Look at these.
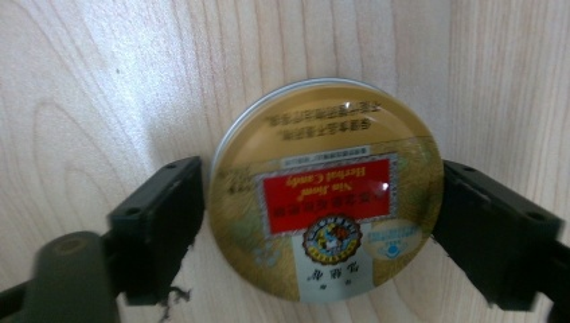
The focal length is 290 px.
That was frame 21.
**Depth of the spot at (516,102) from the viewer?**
106 millimeters

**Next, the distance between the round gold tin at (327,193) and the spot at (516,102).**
82 millimeters

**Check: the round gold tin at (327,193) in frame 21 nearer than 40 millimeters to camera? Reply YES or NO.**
NO

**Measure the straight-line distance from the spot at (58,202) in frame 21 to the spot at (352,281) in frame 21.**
103 millimeters

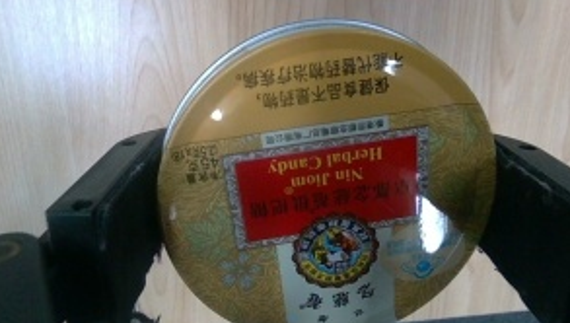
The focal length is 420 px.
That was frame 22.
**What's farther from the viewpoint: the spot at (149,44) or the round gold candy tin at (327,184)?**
the spot at (149,44)

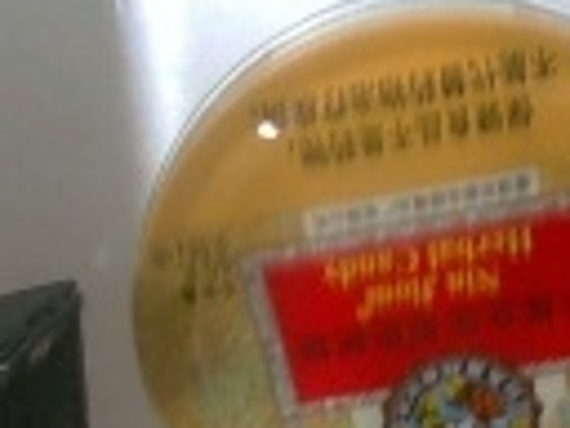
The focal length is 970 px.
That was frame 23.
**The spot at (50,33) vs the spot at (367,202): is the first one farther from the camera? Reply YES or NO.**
YES

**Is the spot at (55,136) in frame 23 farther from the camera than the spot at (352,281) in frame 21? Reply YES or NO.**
YES

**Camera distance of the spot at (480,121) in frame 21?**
107 millimeters

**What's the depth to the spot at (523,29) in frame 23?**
101 millimeters

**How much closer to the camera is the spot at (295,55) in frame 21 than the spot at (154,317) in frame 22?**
207 millimeters

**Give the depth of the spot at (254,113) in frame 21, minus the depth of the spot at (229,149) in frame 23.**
-30 millimeters

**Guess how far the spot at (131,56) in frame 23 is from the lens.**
127 millimeters

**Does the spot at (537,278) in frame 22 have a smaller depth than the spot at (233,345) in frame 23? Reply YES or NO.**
YES

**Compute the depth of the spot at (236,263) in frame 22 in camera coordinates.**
84 millimeters

